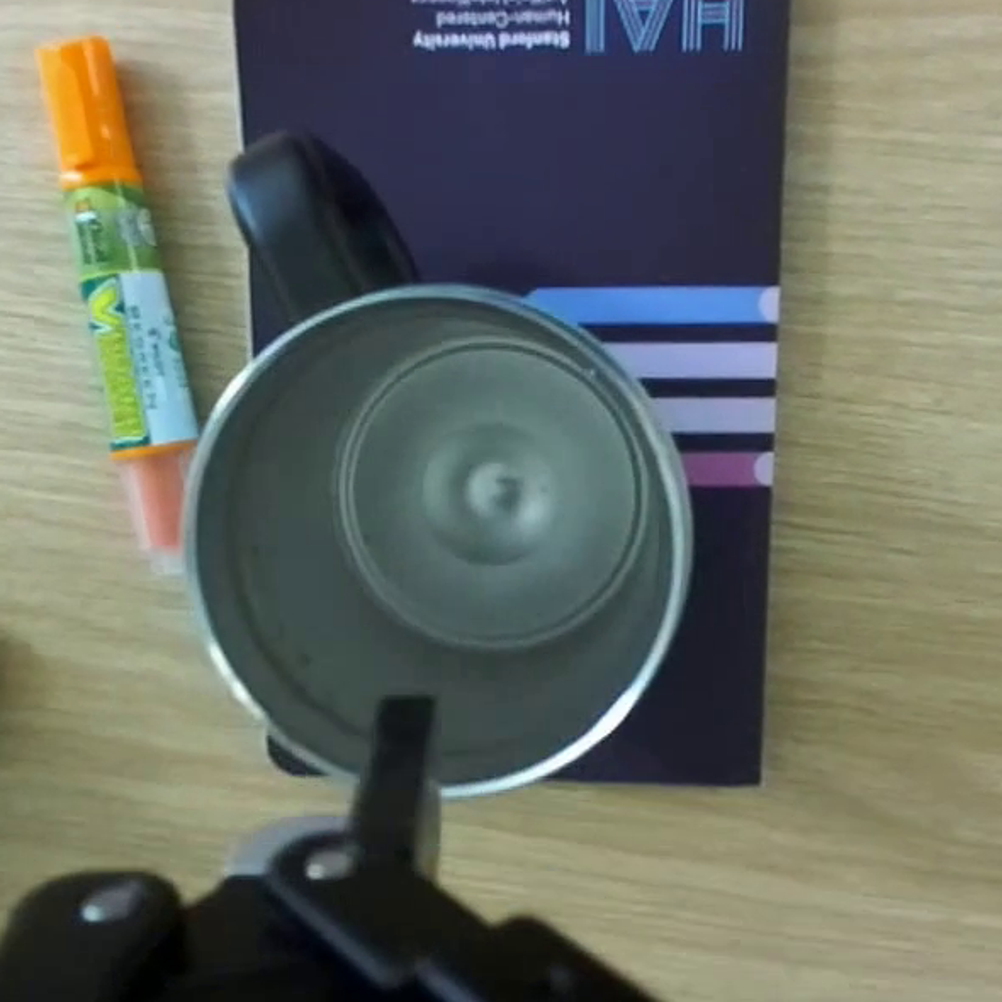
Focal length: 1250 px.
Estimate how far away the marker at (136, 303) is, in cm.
30.1
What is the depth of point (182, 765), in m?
0.351
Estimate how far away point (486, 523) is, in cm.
28.3
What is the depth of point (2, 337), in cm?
32.8
